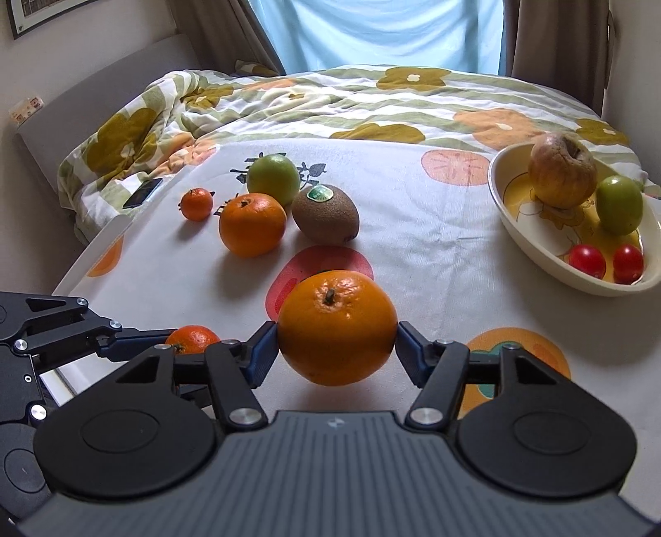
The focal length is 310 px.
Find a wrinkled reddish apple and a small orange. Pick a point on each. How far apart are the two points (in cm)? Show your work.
Wrinkled reddish apple: pixel (561, 166), depth ≈ 19.8 cm
Small orange: pixel (336, 321), depth ≈ 11.7 cm
Gap in the image plane ≈ 21.3 cm
Depth gap = 19.8 − 11.7 = 8.1 cm
Total distance = √(gap in the image plane² + depth gap²) = √(21.3² + 8.1²) = 22.8 cm
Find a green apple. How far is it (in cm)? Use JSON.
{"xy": [274, 176], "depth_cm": 27.9}
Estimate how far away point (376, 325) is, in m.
0.121
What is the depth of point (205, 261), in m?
0.267
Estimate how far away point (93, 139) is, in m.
0.713
